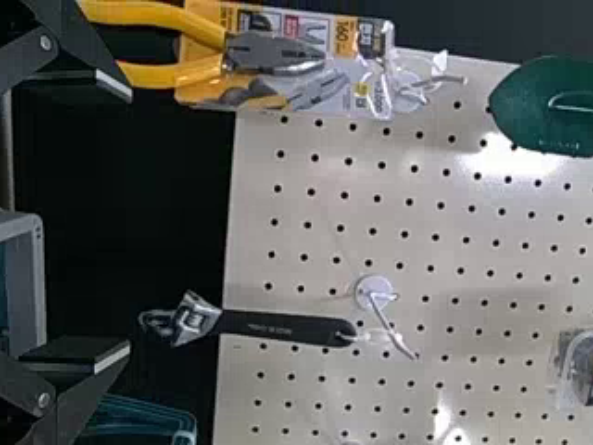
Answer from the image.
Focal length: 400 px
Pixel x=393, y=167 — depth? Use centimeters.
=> About 34.1 cm from the camera.
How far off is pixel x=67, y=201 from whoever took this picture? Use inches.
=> That's 15.3 in.
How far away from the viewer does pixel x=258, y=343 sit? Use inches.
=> Pixel x=258, y=343 sits about 14.4 in away.
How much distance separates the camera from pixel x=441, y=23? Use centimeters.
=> 34.2 cm or so.
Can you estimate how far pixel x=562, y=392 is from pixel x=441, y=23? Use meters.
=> Around 0.311 m, point to point.
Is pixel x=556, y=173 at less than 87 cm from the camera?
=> Yes
